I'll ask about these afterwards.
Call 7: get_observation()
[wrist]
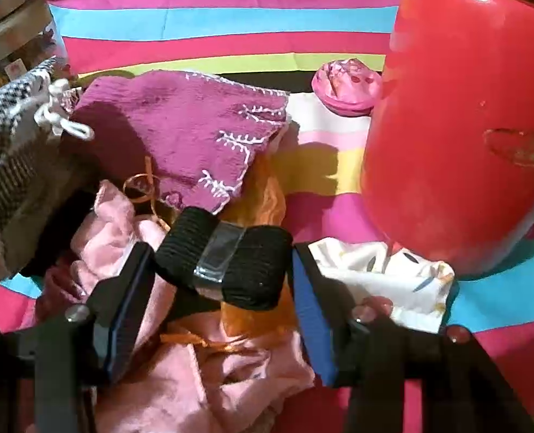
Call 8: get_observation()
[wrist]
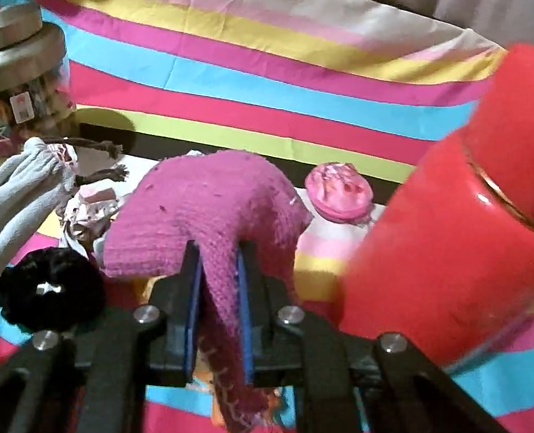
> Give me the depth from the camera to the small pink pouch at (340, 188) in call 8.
332 millimeters.
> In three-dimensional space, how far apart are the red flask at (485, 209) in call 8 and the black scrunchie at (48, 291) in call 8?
The distance is about 281 millimeters.
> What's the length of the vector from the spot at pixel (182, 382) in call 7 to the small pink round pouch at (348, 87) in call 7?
About 267 millimeters, straight-line.
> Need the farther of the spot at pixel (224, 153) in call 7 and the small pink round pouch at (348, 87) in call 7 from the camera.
the small pink round pouch at (348, 87) in call 7
